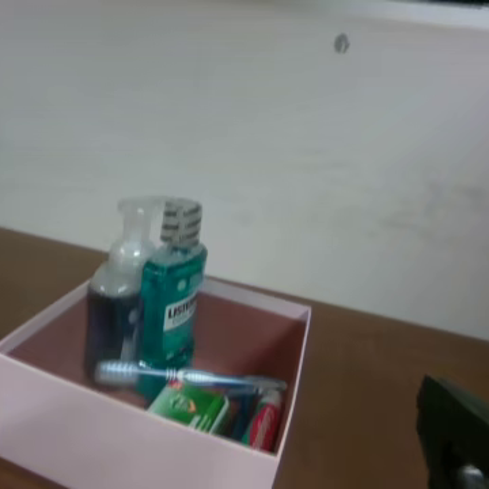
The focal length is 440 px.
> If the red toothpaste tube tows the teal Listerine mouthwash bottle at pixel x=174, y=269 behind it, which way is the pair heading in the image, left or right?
Right
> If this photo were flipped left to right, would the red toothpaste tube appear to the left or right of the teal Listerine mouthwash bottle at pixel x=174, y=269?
Left
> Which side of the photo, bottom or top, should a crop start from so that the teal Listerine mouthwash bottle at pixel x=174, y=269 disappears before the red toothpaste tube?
Top
